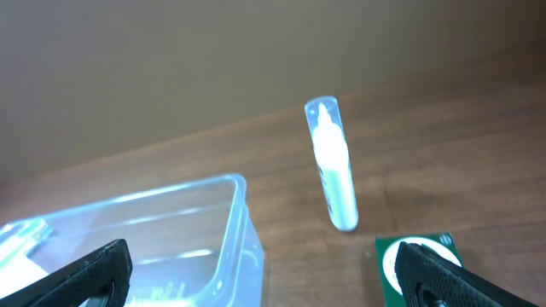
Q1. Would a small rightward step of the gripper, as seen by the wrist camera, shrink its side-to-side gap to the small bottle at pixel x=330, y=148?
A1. Yes.

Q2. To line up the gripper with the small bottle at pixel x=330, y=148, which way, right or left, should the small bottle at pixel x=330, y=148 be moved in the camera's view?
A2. Left.

